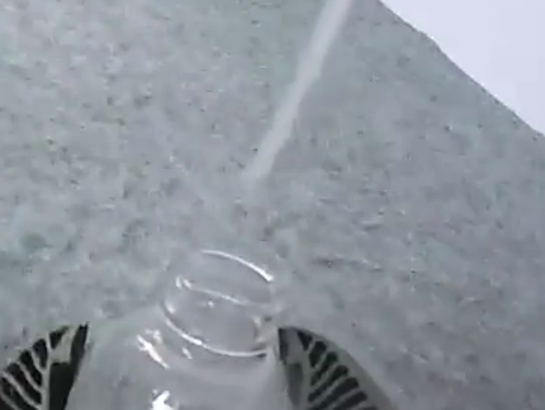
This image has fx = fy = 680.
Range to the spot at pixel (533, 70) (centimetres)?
About 52.3 centimetres from the camera.
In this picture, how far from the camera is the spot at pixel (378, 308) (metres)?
Roughly 0.353 metres from the viewpoint.
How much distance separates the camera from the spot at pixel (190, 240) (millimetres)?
I'd estimate 307 millimetres.
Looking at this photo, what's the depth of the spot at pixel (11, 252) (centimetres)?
About 26.8 centimetres.
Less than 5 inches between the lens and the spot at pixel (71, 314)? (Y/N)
N
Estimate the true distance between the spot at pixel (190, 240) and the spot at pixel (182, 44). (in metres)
That's roughly 0.148 metres.
